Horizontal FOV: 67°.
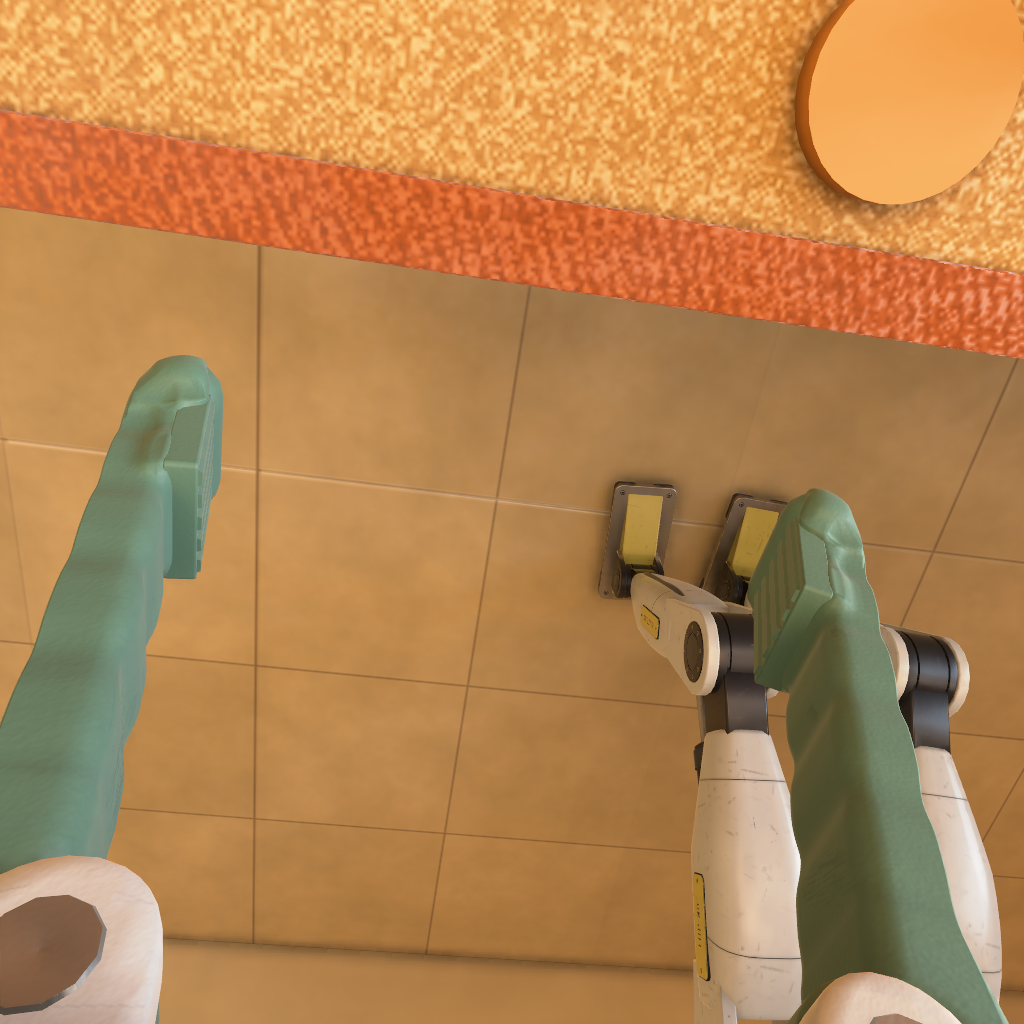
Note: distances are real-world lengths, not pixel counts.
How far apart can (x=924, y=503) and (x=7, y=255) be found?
59.75 inches

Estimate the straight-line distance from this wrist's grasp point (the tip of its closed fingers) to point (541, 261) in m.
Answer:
0.25

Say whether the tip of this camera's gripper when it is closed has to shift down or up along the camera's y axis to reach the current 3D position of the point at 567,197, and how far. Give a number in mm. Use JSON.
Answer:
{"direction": "up", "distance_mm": 154}

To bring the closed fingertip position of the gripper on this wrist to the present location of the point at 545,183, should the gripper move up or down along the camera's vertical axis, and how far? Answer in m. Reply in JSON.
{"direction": "up", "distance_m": 0.159}

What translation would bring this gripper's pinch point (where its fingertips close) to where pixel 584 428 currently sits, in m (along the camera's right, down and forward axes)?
(0.121, -0.131, 1.084)

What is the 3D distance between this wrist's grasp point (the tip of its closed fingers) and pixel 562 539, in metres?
1.18

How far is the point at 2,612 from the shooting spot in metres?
1.37

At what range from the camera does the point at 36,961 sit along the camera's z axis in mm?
60

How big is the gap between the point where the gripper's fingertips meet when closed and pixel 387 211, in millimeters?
260

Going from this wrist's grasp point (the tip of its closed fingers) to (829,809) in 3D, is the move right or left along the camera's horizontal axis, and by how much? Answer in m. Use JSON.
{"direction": "right", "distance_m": 0.047}

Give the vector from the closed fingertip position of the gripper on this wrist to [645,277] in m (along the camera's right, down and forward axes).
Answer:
(0.072, -0.117, 0.226)

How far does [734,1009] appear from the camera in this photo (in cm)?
69.9

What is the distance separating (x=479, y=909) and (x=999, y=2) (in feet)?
6.03

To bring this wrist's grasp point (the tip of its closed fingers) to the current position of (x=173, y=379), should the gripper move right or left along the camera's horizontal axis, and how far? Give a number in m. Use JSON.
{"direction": "left", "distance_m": 0.065}

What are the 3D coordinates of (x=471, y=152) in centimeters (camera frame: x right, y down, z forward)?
(-2.0, -17.8, 37.9)

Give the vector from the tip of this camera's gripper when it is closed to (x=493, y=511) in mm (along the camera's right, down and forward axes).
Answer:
(-30, 5, 1143)

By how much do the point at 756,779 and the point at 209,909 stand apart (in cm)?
147.2

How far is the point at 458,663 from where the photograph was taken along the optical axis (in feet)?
4.78

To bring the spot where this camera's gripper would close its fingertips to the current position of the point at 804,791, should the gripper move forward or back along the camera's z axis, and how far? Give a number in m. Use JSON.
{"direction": "back", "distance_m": 0.058}

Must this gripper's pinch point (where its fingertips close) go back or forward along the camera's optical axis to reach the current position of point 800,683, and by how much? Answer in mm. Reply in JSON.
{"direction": "back", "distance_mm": 37}
